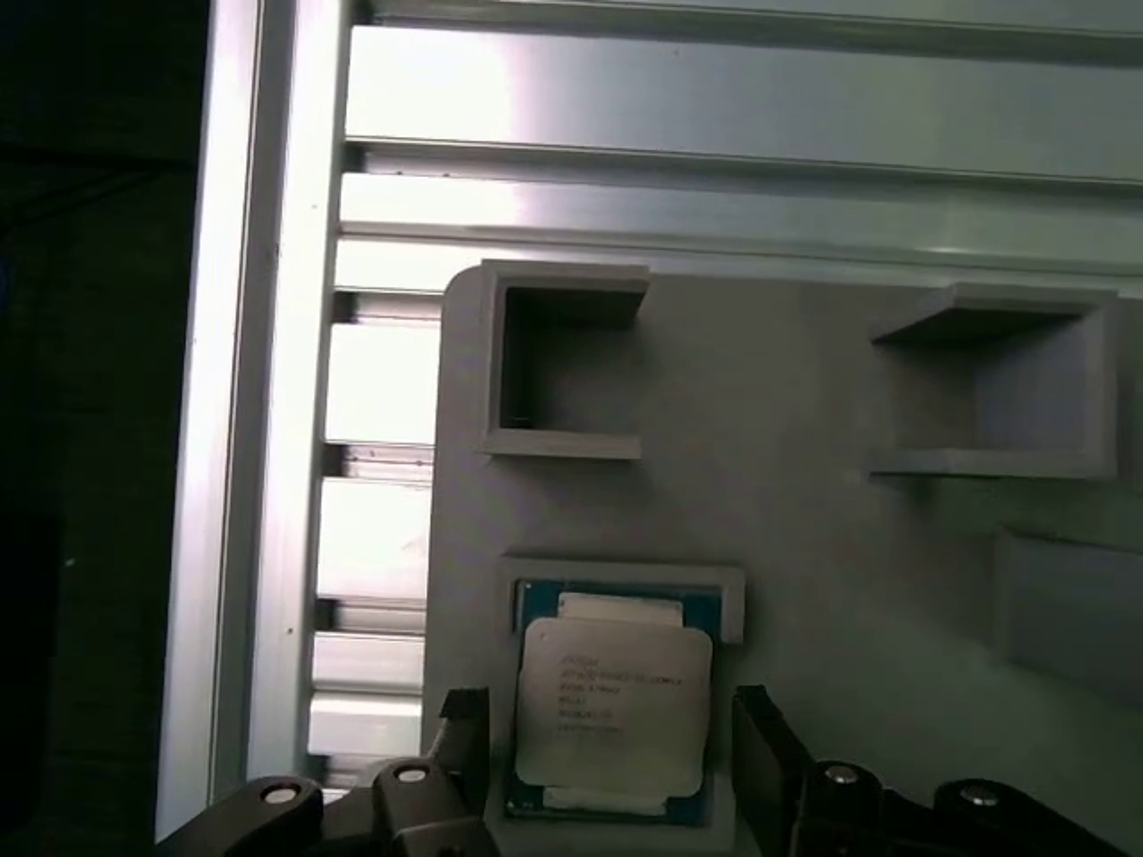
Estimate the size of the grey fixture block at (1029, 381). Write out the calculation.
Physical size ≈ 4.8 cm
Endpoints: (892, 381), (1115, 381)
Size in the image = 1115 - 892 = 223 px
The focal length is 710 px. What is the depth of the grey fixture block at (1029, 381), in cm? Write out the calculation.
Depth = focal length * physical size / size in the image = 710 * 4.8 / 223 = 15.3 cm
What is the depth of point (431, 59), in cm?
18.7
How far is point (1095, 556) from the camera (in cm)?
14.7
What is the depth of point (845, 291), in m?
0.179
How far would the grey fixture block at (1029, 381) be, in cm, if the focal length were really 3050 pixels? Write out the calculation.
Depth = focal length * physical size / size in the image = 3050 * 4.8 / 223 = 65.7 cm
